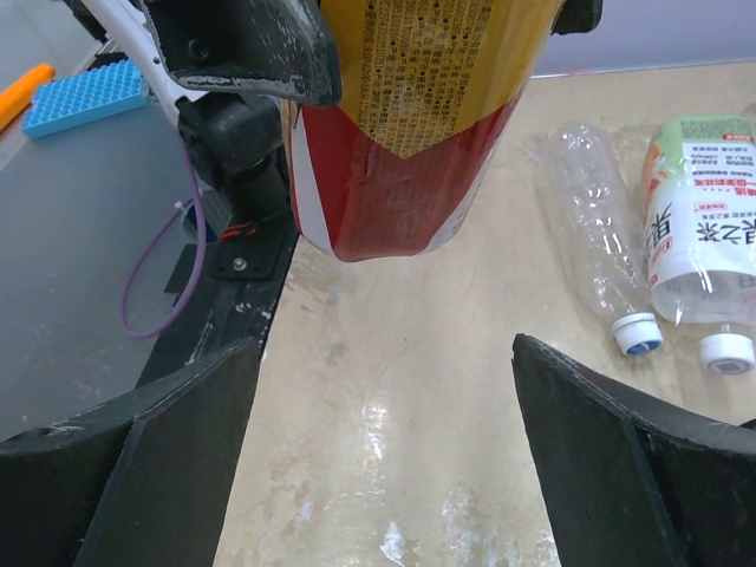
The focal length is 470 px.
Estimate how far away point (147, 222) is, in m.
0.550
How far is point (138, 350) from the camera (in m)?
0.443
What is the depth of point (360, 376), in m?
0.394
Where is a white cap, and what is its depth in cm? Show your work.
Pixel: (636, 331)
Opposite edges: (631, 315), (643, 352)
Size in the image = sqrt((643 - 631)^2 + (352 - 315)^2) = 39 px
Actual size: about 2.9 cm
Depth = focal length * actual size / size in the image = 470 * 2.9 / 39 = 34.9 cm
